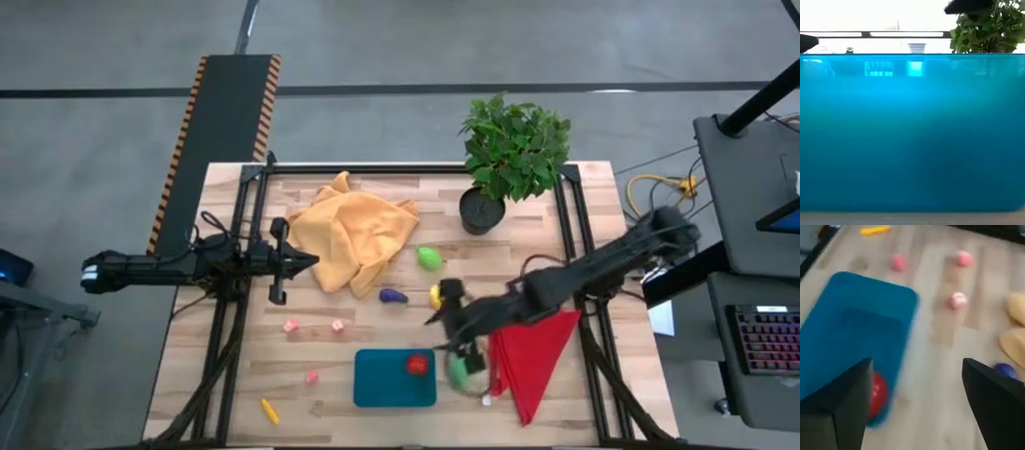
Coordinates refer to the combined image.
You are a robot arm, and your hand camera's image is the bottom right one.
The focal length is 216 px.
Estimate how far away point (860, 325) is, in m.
0.331
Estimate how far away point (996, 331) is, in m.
0.359
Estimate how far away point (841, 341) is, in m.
0.315
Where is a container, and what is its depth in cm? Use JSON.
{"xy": [848, 338], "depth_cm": 31.9}
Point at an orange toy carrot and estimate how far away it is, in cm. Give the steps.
Location: (874, 231)
Edge pixels: (859, 233), (890, 227)
Size in pixels = sqrt((890 - 859)^2 + (233 - 227)^2) = 32 px
Actual size ≈ 7.0 cm
Depth = focal length * actual size / size in pixels = 216 * 7.0 / 32 = 47.2 cm
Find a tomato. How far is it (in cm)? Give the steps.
Location: (878, 393)
Edge pixels: (877, 414), (882, 375)
Size in pixels = sqrt((882 - 877)^2 + (414 - 375)^2) = 39 px
Actual size ≈ 4.3 cm
Depth = focal length * actual size / size in pixels = 216 * 4.3 / 39 = 23.8 cm
